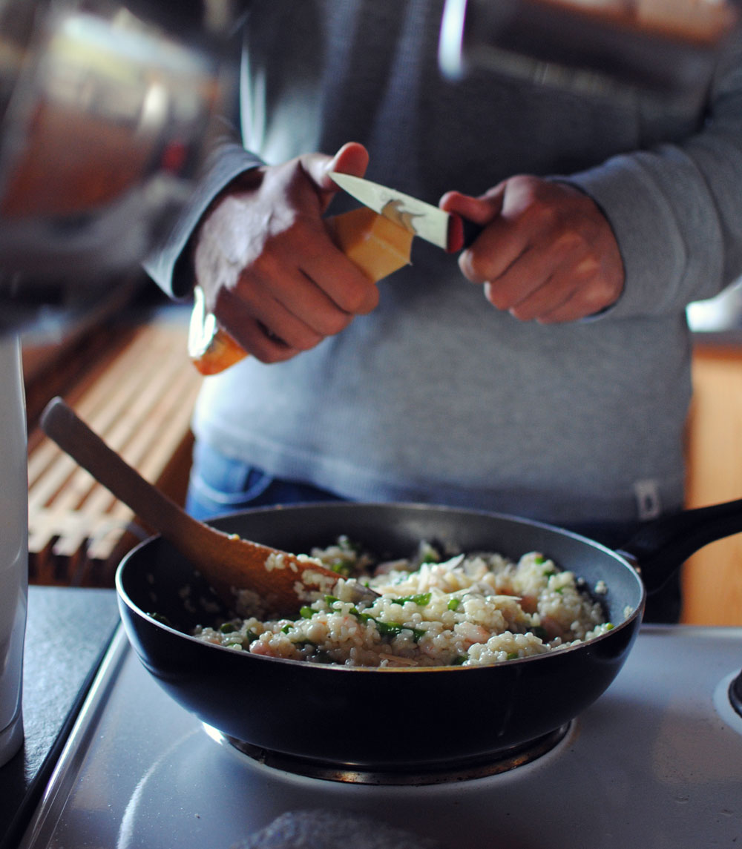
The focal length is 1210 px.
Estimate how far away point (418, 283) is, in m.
0.815
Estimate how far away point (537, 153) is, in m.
0.806
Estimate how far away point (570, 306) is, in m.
0.730
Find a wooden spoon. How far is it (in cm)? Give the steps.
Pixel: (191, 533)
Edge pixels: (41, 423), (367, 599)
Span in the image = √((367 - 41)² + (599 - 423)²) = 370 px
True span ≈ 20.0 cm
Depth = focal length · true span / span in the image = 1210 · 20.0 / 370 = 65.4 cm
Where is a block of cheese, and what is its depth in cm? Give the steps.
Pixel: (356, 245)
Edge pixels: (188, 352), (398, 225)
Span in the image = √((398 - 188)² + (352 - 225)²) = 245 px
True span ≈ 13.6 cm
Depth = focal length · true span / span in the image = 1210 · 13.6 / 245 = 67.2 cm
